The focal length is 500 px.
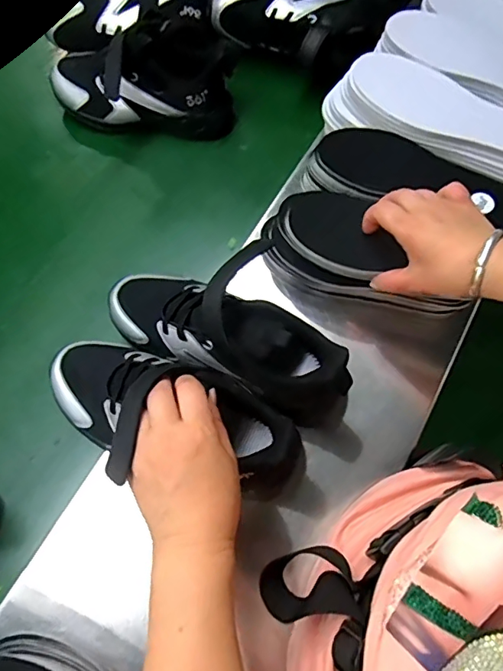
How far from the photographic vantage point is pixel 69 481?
0.462 meters

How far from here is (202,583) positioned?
0.282 meters

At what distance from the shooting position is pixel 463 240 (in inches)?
14.54

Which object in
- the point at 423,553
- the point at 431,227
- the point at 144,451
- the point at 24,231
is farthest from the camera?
the point at 24,231

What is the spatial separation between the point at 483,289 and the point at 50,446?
398 mm

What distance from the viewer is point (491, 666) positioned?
167mm

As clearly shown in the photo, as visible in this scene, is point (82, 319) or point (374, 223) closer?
point (374, 223)

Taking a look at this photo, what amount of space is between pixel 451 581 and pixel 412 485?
0.491 ft

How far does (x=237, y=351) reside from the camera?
380mm

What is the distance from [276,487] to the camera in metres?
0.414

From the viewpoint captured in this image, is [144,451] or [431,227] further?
[431,227]

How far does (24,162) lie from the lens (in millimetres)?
583

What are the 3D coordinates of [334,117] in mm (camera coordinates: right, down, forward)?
(90, -236, 537)

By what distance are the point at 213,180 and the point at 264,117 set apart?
0.109 metres

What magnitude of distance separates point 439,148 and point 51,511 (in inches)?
19.97

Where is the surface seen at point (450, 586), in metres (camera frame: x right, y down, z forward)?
(0.093, 0.117, 0.232)

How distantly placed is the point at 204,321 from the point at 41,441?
207 millimetres

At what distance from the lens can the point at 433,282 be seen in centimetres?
39.0

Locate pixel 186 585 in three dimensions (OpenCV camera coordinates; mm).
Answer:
(-37, 142, 283)

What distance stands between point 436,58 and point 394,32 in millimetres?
52

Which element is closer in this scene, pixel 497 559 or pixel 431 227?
pixel 497 559

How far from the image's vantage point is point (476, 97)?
0.511 meters

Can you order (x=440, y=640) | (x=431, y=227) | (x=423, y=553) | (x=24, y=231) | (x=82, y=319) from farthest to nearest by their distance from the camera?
(x=24, y=231) > (x=82, y=319) > (x=431, y=227) > (x=423, y=553) > (x=440, y=640)
